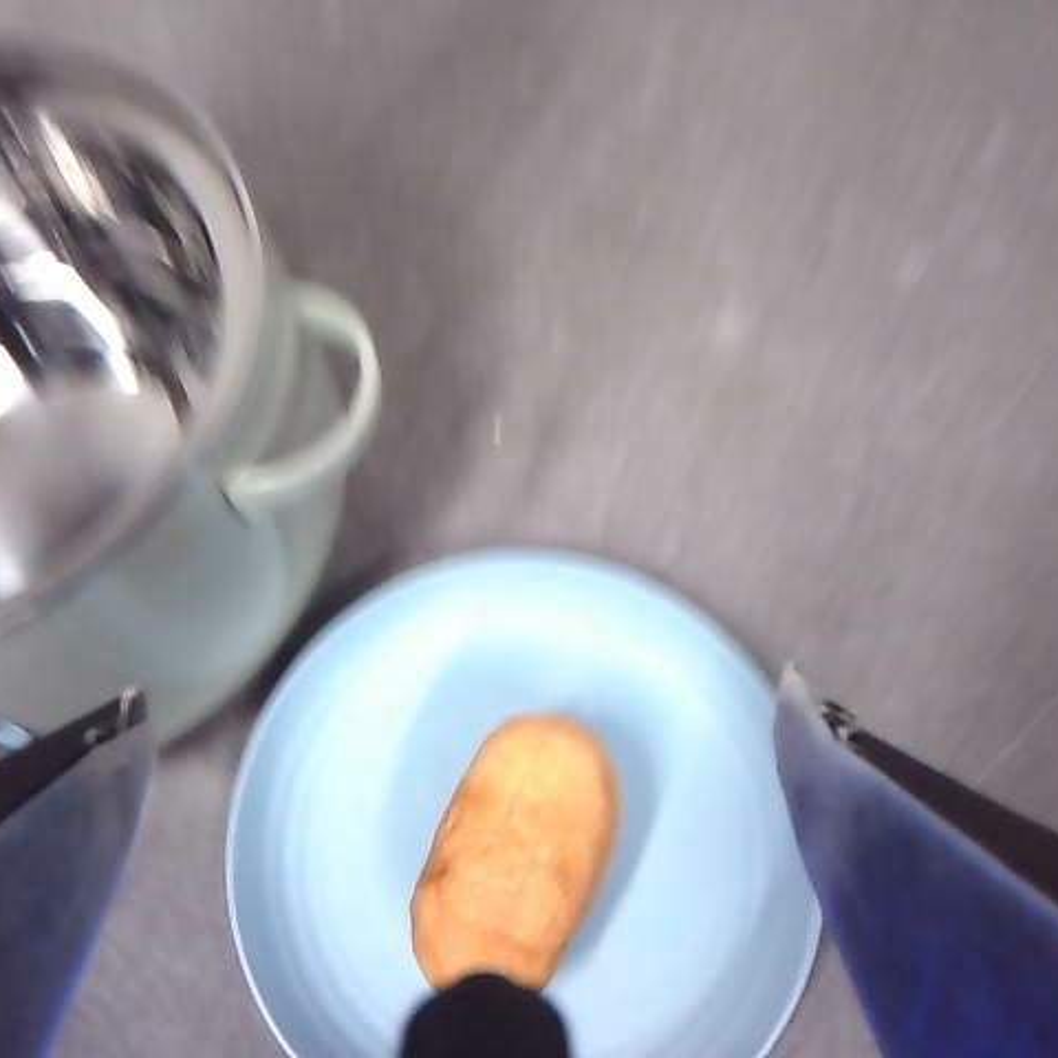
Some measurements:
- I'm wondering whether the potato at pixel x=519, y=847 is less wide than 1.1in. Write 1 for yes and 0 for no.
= 0
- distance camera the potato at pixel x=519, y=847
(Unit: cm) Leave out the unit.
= 29.9
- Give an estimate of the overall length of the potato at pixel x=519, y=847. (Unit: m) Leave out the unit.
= 0.081
